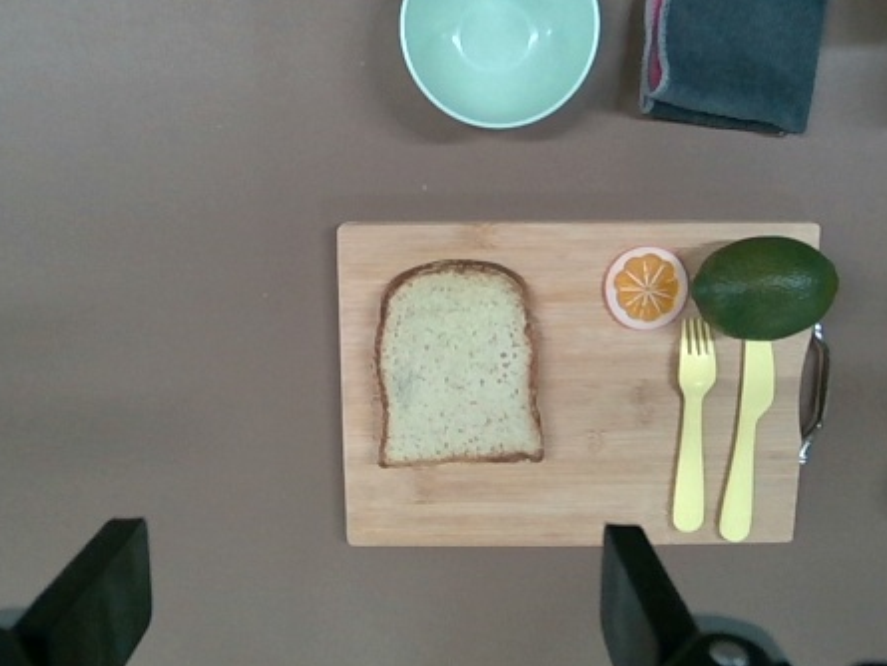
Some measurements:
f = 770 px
Q1. Which way should the camera turn, left or right, for the wooden cutting board at (608, 377) to still be visible after whatever is at the centre of the current view has left the frame?
A1. right

Q2. If the wrist turned the camera away from the wooden cutting board at (608, 377), would it be turning right or left?
A2. left

Q3. From the camera's view, which way would the green fruit at (762, 288) have to be slid to move it toward the gripper, right or left?
A3. left

